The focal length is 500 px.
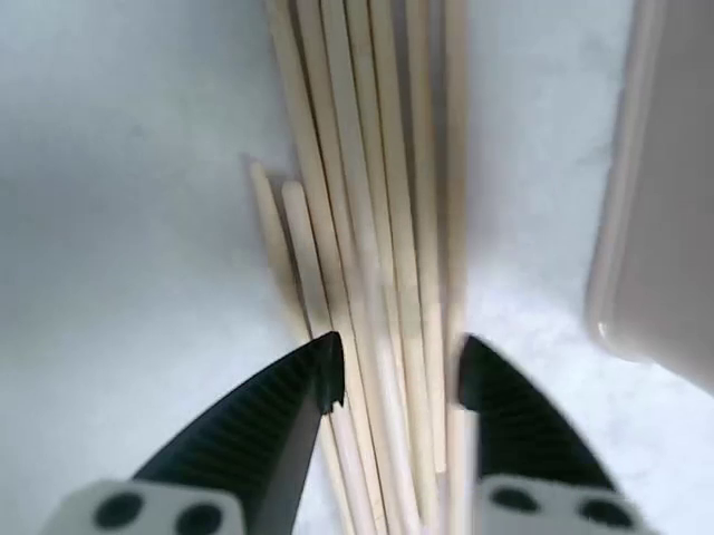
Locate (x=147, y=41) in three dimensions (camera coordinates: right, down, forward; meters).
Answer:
(-0.054, -0.055, 0.123)

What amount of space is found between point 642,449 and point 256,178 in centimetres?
14.7

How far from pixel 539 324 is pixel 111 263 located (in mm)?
121

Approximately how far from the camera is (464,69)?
0.435 feet

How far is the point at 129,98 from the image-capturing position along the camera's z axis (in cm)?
12.5

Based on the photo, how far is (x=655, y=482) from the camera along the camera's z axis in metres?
0.17

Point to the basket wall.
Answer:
(658, 223)

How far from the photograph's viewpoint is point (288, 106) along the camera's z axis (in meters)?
0.13

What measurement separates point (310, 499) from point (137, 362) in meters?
0.07

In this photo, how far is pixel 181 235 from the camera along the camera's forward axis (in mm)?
132

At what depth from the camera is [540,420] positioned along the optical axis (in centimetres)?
9.6

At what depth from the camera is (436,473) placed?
15.5 centimetres

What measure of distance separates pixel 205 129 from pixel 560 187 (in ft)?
0.32

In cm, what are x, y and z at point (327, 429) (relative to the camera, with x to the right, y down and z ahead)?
(-1.2, 4.7, 14.7)

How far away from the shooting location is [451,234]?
0.14 meters
